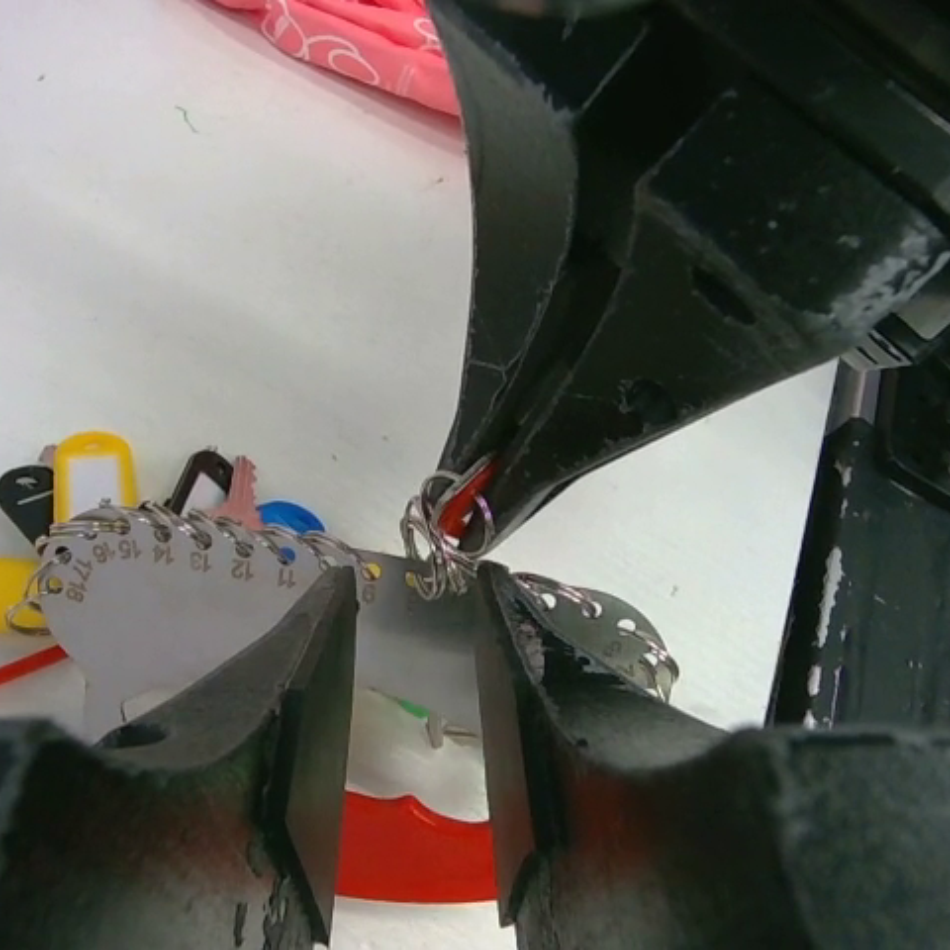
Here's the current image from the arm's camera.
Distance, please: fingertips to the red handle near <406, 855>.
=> 0.080 metres.
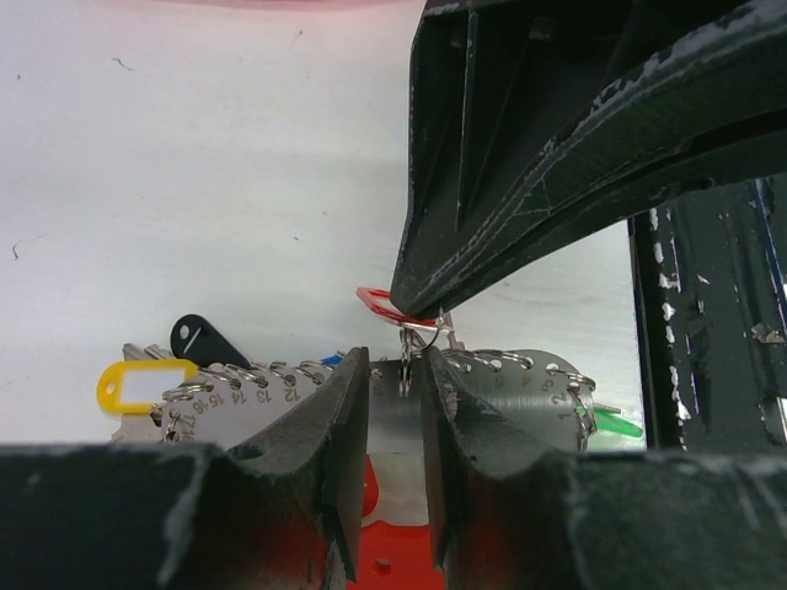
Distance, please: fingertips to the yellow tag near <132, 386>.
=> 0.122 metres.
